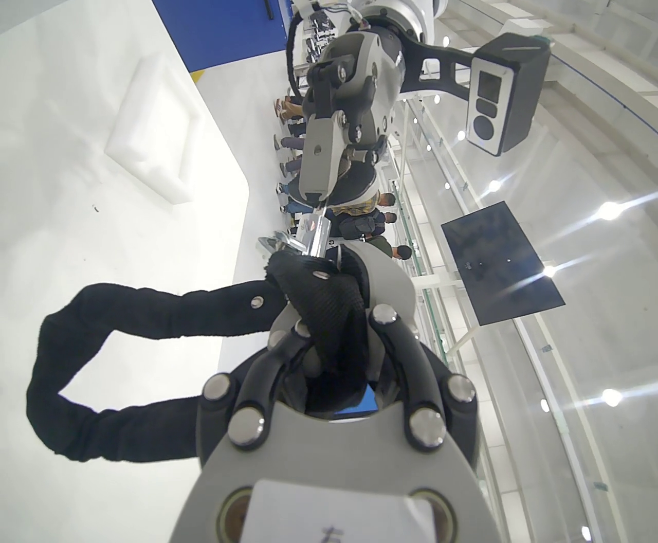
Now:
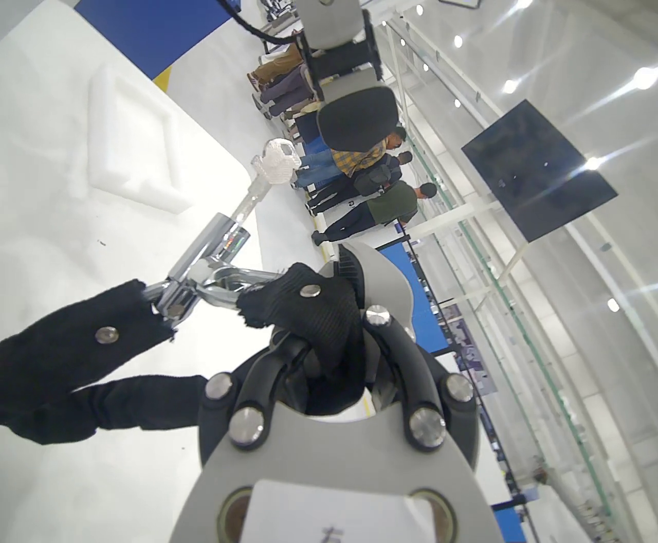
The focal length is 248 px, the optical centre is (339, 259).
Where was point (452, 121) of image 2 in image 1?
[439, 199]
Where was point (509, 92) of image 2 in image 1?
[492, 191]
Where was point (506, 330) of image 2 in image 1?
hidden
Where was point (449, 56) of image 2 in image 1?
[450, 145]
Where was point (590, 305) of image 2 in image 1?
[524, 400]
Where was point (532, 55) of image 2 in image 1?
[518, 166]
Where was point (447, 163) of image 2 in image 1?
[426, 233]
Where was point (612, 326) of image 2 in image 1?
[540, 426]
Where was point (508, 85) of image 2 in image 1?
[492, 184]
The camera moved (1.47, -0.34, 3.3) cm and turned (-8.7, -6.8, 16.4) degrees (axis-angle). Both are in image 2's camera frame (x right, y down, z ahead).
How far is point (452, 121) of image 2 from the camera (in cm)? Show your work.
Same point in image 1: (439, 199)
Lens distortion: small
With the camera's turn undone = (439, 199) rotated by (8.7, 6.8, -16.4) degrees = (452, 119)
Parallax in y = 119 − 121 = -2 px, too small to triangulate
Estimated depth ≈ 456.8 cm
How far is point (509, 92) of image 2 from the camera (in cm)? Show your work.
Same point in image 1: (492, 191)
Lens distortion: small
With the camera's turn undone = (492, 191) rotated by (8.7, 6.8, -16.4) degrees = (513, 88)
Parallax in x = 513 − 509 = 4 px, too small to triangulate
Estimated depth ≈ 365.2 cm
